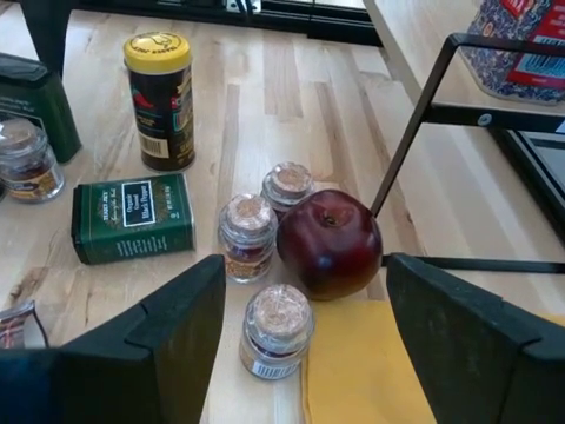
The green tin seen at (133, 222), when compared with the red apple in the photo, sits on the left.
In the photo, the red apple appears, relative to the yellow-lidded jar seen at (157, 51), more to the right.
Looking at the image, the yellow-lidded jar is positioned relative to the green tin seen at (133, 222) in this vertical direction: up.
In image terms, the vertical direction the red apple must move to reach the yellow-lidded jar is up.
